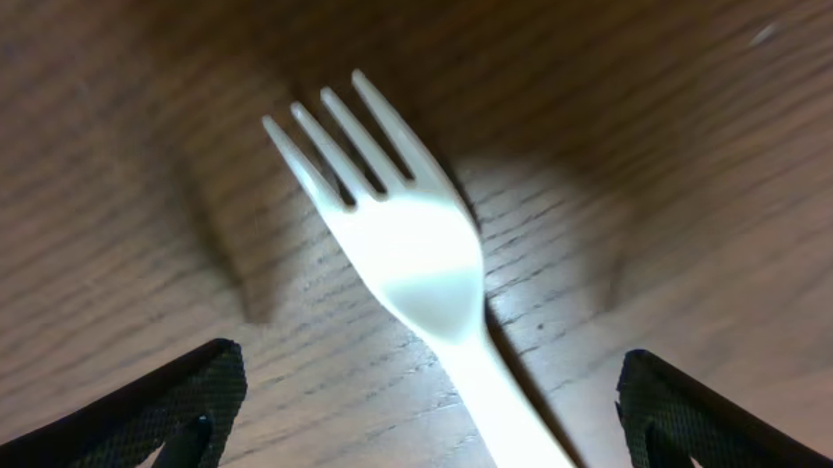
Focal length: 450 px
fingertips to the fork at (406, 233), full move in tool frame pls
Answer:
left by 0.004 meters, up by 0.030 meters and forward by 0.009 meters
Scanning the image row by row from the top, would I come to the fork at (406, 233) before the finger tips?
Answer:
yes
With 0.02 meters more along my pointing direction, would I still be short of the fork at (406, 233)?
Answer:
no
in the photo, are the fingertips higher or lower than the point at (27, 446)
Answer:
higher
